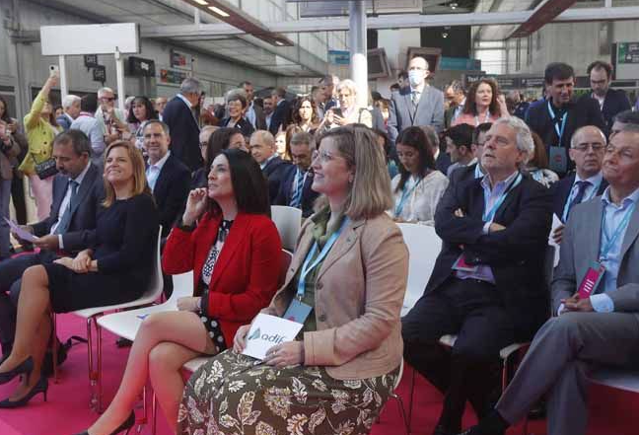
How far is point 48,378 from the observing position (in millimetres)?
3608

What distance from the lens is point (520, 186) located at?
285 centimetres

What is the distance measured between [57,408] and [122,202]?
3.45ft

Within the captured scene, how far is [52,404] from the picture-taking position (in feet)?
10.7

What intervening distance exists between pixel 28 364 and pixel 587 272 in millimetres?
2588

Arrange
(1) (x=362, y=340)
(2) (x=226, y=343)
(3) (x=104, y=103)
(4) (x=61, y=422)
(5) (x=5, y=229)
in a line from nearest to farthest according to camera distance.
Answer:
(1) (x=362, y=340) < (2) (x=226, y=343) < (4) (x=61, y=422) < (5) (x=5, y=229) < (3) (x=104, y=103)

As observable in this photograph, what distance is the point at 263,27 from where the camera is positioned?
10.9 metres

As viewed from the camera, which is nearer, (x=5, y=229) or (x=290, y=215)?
(x=290, y=215)

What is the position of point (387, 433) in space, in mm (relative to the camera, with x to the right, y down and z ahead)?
(298, 951, 2883)

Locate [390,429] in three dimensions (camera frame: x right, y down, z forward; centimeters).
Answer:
(32, 95, 292)

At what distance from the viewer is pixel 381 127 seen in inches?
226

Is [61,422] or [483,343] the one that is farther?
[61,422]

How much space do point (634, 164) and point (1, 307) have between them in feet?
10.2

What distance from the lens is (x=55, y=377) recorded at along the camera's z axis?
11.6ft

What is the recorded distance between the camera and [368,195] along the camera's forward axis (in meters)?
2.17

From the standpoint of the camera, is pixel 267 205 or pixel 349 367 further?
pixel 267 205

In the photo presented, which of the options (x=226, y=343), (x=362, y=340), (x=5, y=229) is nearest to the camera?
(x=362, y=340)

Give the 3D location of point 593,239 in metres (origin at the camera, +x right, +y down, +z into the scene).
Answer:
(1.05, 0.08, 2.51)

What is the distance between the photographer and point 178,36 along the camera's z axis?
12.6 m

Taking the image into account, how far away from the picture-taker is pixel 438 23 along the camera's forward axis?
441 inches

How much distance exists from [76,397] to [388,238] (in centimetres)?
210

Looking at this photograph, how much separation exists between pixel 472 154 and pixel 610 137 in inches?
74.0

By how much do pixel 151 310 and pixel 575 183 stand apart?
2.15m
